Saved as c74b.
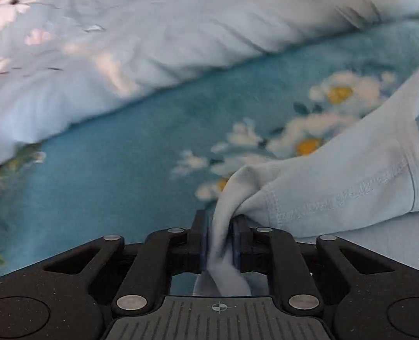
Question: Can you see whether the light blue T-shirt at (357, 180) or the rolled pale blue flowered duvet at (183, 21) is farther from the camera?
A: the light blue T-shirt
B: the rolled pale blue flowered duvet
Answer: B

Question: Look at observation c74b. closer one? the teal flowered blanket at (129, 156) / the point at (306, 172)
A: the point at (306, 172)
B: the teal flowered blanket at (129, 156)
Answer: A

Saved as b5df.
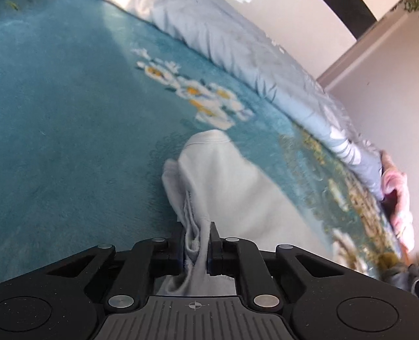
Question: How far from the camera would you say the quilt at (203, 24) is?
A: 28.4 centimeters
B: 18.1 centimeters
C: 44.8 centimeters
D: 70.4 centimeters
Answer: C

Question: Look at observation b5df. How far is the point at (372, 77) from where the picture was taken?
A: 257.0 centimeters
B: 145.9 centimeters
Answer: A

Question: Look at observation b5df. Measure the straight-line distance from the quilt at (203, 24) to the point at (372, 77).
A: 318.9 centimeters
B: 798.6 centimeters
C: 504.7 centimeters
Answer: A

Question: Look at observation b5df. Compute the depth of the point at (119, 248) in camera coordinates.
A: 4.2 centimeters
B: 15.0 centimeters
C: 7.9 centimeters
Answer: B

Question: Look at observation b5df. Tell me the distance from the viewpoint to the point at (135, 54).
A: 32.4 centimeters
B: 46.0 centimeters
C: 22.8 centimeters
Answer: A

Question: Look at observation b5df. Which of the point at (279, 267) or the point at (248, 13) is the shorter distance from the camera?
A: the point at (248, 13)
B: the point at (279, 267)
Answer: B

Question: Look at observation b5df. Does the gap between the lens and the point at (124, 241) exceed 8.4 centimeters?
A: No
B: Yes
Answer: B

